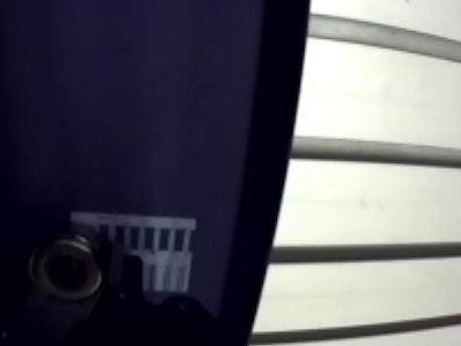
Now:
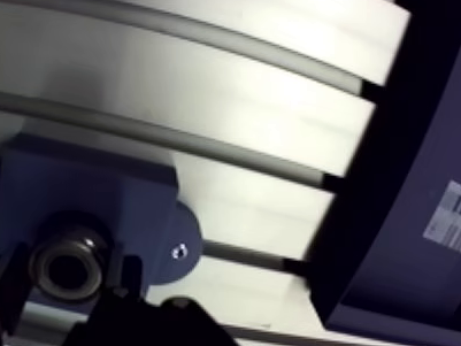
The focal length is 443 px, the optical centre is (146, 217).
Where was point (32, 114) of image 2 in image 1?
out of view
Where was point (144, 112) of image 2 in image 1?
out of view
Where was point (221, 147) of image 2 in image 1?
out of view
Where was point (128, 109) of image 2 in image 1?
out of view
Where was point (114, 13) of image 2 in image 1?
out of view
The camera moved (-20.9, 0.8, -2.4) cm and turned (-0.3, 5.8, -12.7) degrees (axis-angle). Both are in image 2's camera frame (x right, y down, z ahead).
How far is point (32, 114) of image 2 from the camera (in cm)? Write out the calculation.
In image 1: out of view, so can't triangulate
Estimated depth ≈ 19.5 cm
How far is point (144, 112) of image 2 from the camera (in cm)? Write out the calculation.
In image 1: out of view, so can't triangulate
Estimated depth ≈ 19.0 cm
